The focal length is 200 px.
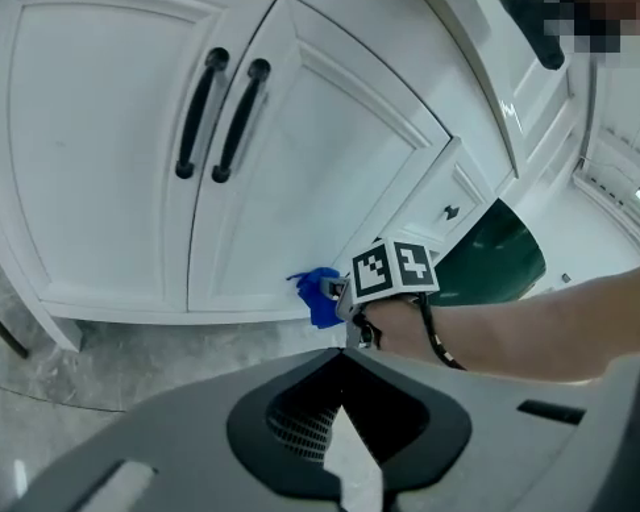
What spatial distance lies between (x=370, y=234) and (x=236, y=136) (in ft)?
0.875

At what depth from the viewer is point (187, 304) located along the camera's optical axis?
0.322m

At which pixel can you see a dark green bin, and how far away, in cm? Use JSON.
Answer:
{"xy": [497, 250], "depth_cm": 65.3}

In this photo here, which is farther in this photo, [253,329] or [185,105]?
[253,329]

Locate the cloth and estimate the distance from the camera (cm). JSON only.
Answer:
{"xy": [315, 298], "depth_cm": 36.2}

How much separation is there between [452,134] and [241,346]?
2.299 feet

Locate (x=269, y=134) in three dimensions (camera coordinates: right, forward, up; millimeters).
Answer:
(-55, 187, 125)

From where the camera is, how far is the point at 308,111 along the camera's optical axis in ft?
0.592

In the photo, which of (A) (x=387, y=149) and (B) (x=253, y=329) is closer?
(A) (x=387, y=149)

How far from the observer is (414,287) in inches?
7.49

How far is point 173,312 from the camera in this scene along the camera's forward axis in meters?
0.322

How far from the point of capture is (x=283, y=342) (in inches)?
24.06

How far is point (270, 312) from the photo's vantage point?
0.438m

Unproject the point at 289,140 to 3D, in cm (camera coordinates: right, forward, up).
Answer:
(-3.6, 19.8, 12.5)

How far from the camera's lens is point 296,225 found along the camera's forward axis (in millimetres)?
288

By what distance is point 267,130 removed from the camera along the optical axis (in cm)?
18.3

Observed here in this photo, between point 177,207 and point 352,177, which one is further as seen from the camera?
point 352,177

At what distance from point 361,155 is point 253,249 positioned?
20.1 centimetres

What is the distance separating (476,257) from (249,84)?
38.37 inches
